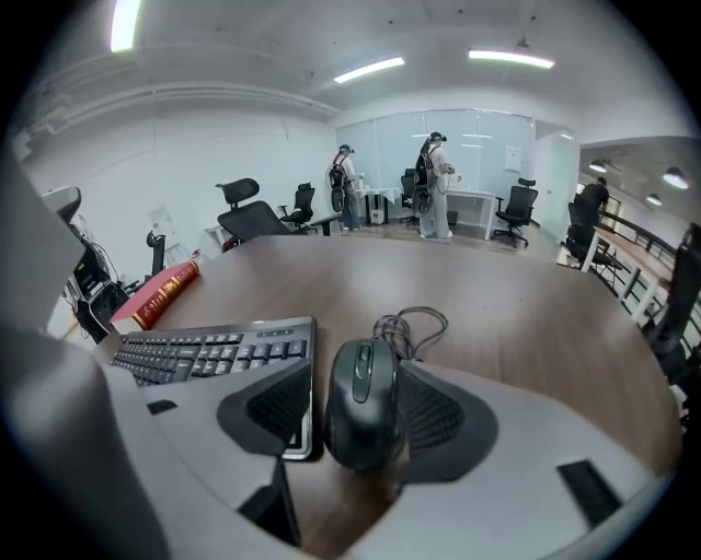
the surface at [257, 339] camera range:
0.160m
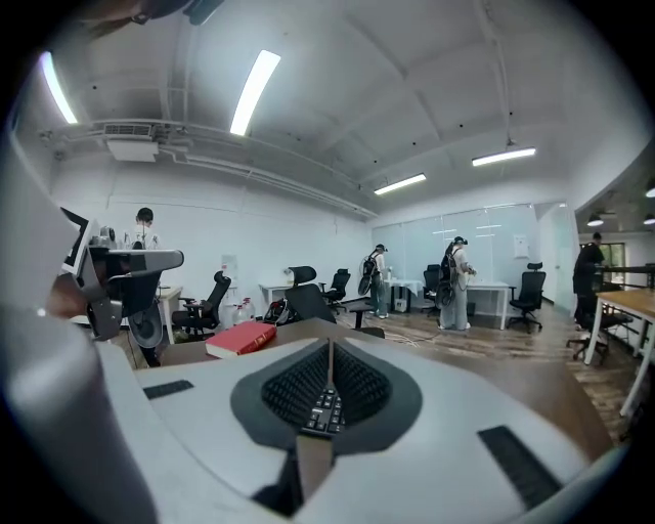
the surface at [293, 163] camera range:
3.151m
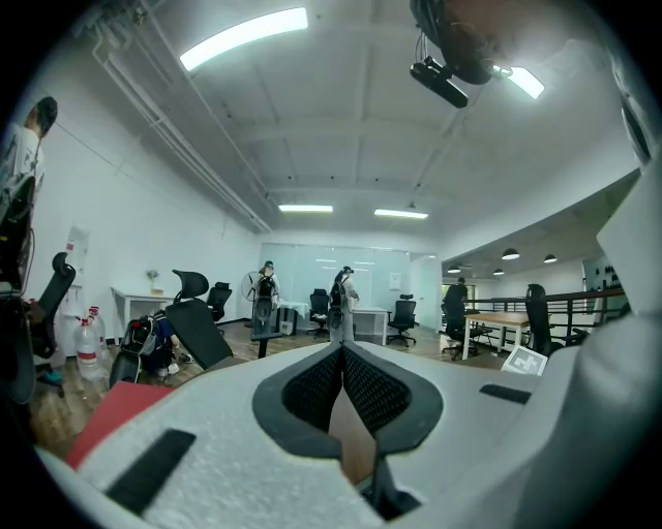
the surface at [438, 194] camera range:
3.336m
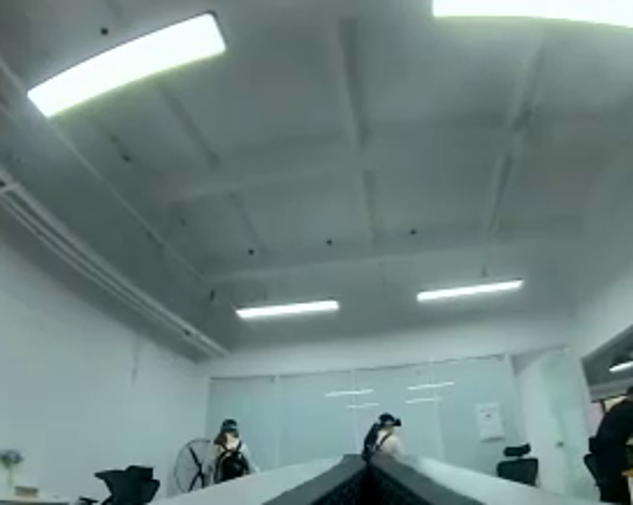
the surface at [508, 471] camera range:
3.024m
